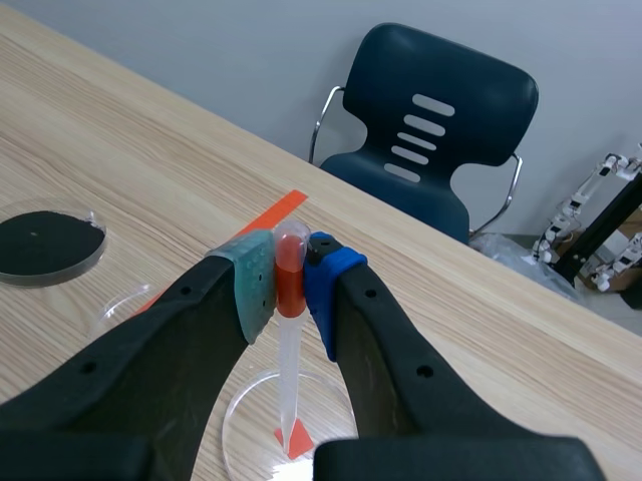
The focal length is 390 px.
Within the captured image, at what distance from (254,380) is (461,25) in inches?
42.12

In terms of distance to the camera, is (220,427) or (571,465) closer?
(571,465)

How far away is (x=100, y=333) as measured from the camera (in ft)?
0.886

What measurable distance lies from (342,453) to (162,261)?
32.0cm

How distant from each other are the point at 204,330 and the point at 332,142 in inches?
44.75

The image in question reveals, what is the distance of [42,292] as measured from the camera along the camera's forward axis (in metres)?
0.281

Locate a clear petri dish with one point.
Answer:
(238,406)

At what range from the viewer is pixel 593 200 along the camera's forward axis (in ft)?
4.812

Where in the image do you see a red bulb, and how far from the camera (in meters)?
(289,284), 0.113 meters

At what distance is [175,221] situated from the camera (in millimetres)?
366

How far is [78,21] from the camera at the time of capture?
89.3 centimetres

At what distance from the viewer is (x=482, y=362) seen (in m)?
0.341

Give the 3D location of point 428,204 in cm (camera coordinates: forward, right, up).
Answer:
(105.1, 27.3, 9.0)

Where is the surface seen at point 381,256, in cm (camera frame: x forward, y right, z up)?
(40.9, 5.7, -1.8)

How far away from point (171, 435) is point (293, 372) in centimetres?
7.1

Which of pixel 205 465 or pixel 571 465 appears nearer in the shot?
pixel 571 465

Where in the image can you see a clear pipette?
[289,351]

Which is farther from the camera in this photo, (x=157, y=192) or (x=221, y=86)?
(x=221, y=86)

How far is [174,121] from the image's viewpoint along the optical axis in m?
0.489

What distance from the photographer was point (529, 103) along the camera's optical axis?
0.874 metres
